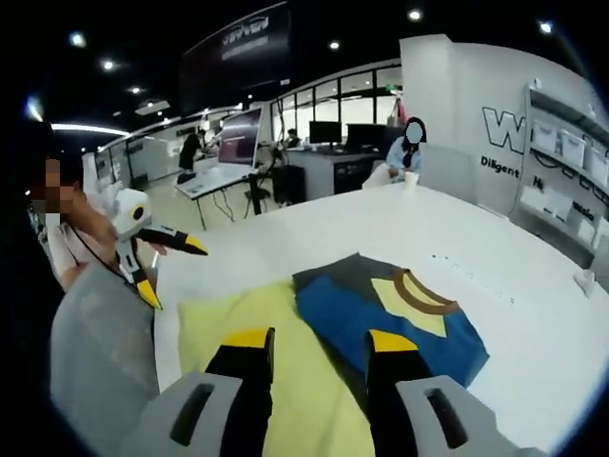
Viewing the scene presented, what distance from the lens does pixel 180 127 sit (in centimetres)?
432.6

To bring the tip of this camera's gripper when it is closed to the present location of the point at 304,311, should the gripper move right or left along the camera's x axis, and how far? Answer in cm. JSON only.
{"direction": "left", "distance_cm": 2.9}

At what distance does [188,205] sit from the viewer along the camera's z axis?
3.202 m

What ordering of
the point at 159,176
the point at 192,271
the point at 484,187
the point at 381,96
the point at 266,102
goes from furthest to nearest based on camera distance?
the point at 266,102 > the point at 159,176 > the point at 381,96 > the point at 484,187 > the point at 192,271

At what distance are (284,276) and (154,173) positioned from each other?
6489 mm

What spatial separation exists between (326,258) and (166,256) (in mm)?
433

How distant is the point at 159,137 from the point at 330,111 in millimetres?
4951

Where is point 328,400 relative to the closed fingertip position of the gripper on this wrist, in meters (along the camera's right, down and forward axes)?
(0.004, 0.133, 0.050)

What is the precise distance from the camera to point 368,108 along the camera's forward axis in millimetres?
3183

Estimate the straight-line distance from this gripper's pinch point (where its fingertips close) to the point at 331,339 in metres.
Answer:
0.146

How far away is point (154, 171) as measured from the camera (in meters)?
4.309

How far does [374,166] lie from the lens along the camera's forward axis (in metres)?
2.235

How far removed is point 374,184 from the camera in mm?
1749

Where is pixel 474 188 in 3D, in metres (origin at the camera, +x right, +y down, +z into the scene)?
(1.026, -0.318, 0.978)

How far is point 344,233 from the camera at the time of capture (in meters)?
0.524

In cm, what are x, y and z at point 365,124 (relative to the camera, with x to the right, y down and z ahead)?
(90.0, -205.1, 313.5)

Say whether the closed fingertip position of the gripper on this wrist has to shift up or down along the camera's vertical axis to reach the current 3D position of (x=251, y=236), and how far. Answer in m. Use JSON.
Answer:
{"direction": "up", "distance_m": 0.059}

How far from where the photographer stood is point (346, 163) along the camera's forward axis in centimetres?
214.6

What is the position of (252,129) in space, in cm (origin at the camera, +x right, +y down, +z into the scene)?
(-22.7, -38.7, 62.1)

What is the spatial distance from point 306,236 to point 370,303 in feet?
0.849

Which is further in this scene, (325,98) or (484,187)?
(325,98)

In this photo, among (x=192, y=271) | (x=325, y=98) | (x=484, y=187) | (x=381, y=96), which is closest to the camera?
(x=192, y=271)

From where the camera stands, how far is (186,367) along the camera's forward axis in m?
0.197

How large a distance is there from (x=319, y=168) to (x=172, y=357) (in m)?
2.305

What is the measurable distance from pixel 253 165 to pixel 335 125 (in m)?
2.569

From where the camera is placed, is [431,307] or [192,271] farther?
[192,271]
